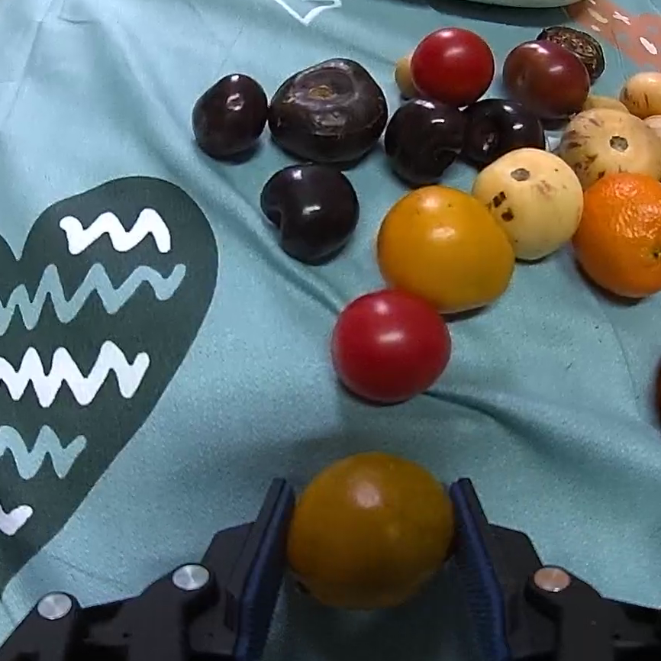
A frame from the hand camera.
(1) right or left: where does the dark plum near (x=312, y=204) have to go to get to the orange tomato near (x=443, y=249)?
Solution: right
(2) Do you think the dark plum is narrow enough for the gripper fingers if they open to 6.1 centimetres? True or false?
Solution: true
